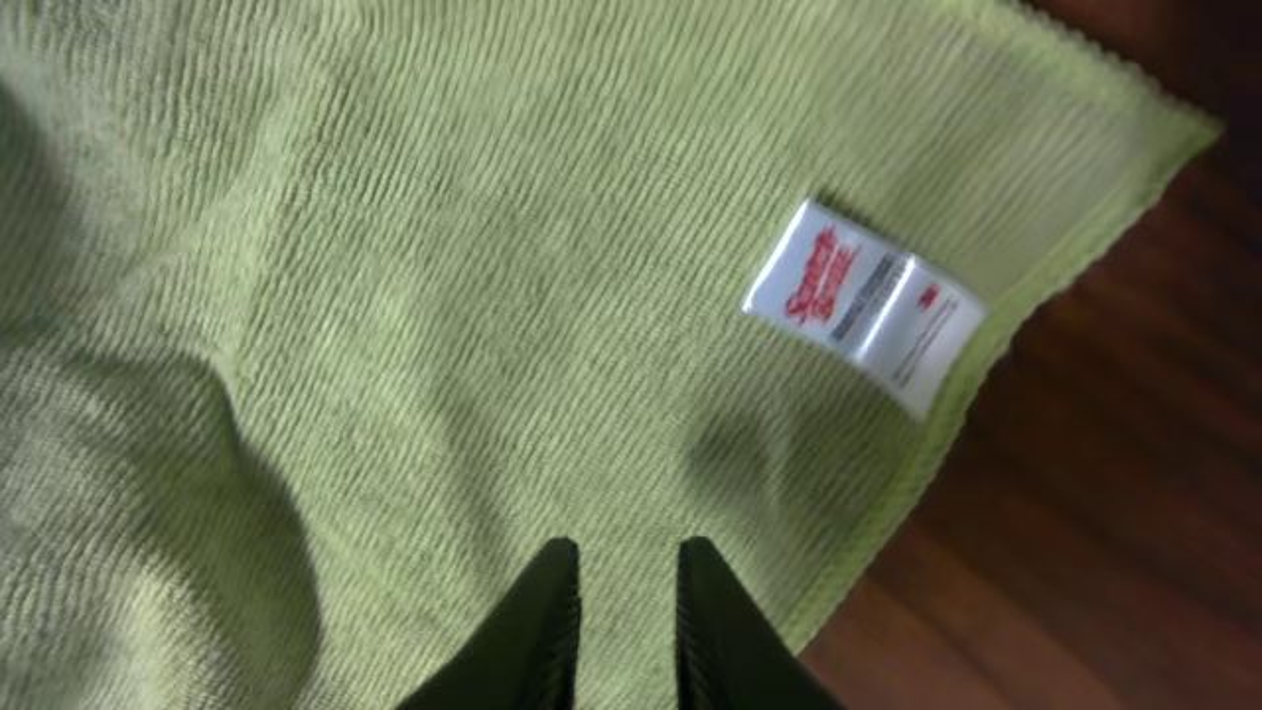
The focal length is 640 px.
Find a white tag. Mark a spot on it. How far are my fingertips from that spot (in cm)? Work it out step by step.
Where the fingertips would meet: at (623, 587), depth ≈ 9.5 cm
White tag: at (848, 292), depth ≈ 11.7 cm
Forward = object depth - fingertip depth = 11.7 - 9.5 = 2.2 cm
Right of the fingertips ≈ 4.1 cm
Down from the fingertips ≈ -4.6 cm
Total distance = √(forward² + right² + down²) = √(2.2² + 4.1² + (-4.6)²) = 6.5 cm
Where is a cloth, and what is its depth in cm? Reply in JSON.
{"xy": [391, 219], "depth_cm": 13.2}
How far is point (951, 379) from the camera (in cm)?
11.6
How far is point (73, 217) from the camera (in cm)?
14.1
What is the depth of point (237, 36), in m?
0.132
